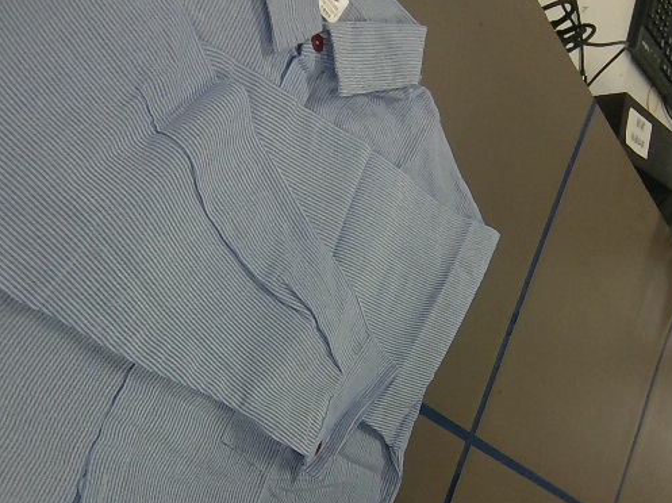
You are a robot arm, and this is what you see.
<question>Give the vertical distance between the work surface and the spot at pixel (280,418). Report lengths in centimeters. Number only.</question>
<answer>2.5</answer>
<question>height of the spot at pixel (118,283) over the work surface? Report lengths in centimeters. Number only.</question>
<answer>1.5</answer>
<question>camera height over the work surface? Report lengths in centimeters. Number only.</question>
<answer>33.4</answer>
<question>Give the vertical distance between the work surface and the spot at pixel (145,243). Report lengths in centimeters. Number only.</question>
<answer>1.6</answer>
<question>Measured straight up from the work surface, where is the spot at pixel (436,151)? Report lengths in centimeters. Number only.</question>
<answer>0.0</answer>
